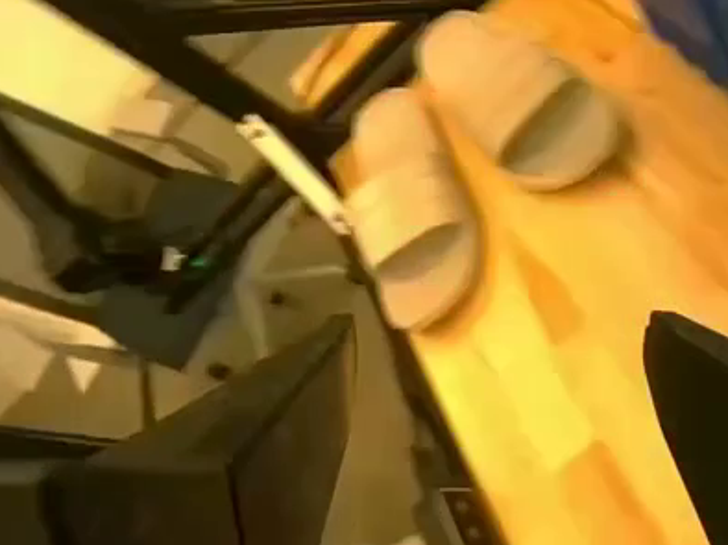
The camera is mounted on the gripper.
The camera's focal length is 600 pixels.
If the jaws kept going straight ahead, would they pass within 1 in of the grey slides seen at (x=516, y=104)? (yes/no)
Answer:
No
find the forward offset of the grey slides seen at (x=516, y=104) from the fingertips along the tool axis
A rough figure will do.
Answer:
15 in
